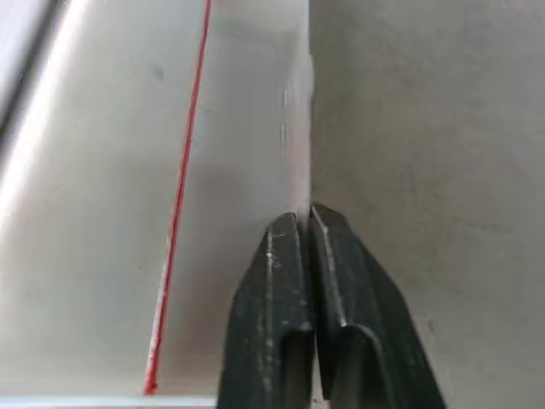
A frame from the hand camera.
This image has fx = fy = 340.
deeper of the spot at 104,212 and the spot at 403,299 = The spot at 104,212.
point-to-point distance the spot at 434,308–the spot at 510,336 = 24 mm.
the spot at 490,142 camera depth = 130 mm.
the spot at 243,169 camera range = 121 mm.
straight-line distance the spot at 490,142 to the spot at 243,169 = 97 mm.
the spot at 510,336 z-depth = 100 mm.
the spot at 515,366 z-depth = 96 mm.
